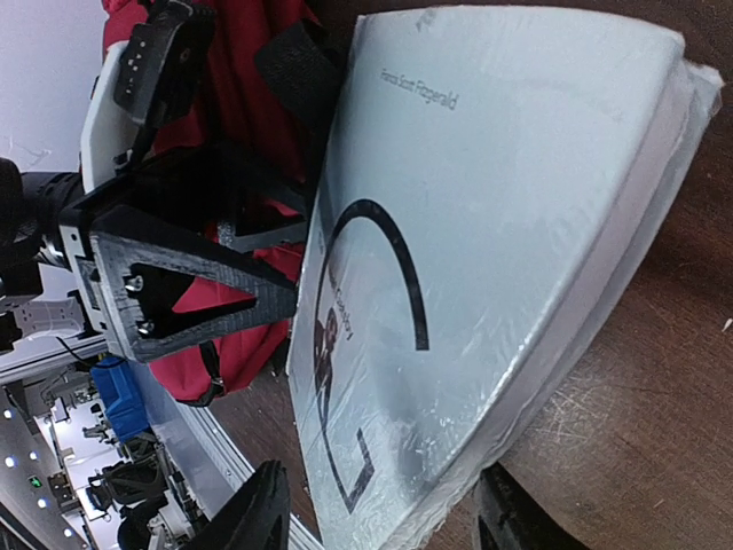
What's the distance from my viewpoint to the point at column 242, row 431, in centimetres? That's 38.0cm.
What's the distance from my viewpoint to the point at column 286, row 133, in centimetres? That's 20.4cm.
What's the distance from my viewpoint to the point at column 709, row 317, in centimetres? That's 9.7cm.
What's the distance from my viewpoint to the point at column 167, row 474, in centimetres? That's 74.9cm.
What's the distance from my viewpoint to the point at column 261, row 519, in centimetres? That's 7.2cm.
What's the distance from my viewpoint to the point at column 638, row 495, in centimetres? That's 12.2cm.
